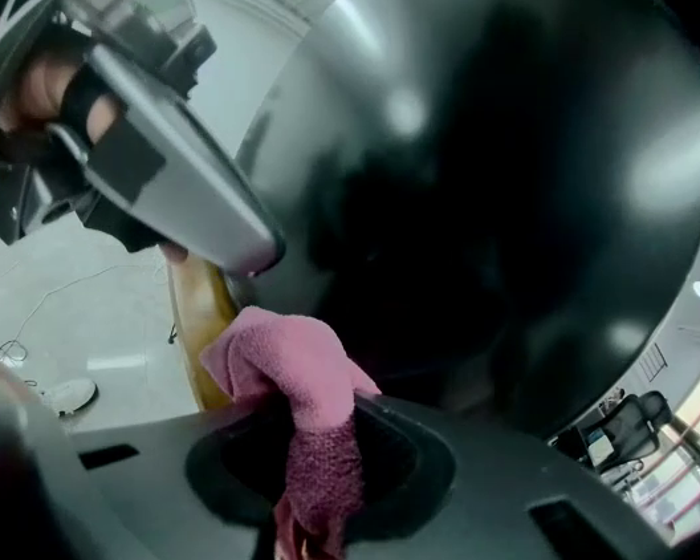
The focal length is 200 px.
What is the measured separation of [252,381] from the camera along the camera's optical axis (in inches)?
3.38

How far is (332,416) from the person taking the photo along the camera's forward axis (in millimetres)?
75

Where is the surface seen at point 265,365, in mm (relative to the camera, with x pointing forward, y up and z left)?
(79, -38, 37)

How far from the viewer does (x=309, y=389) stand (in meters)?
0.074

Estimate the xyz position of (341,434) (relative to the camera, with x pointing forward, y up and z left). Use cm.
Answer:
(7.4, -6.8, 0.2)

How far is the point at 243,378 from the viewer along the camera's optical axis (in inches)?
3.38

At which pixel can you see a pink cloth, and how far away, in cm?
[294, 356], 7.9 cm

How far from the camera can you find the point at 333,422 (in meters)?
0.074

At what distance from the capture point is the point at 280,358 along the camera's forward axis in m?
0.078

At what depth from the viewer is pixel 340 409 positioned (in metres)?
0.078

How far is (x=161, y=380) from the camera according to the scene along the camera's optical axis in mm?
633
